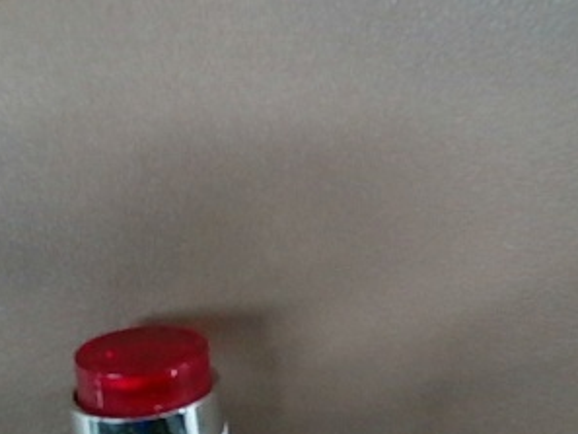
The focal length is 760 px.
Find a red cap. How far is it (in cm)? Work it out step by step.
Pixel: (141, 372)
Endpoints: (76, 379), (209, 364)
Span in the image = √((209 - 76)² + (379 - 364)²) = 134 px
Actual span ≈ 2.2 cm
Distance from the camera = focal length × actual span / span in the image = 760 × 2.2 / 134 = 12.5 cm
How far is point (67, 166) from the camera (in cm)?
13.4
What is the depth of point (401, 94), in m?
0.127
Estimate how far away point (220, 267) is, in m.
0.137
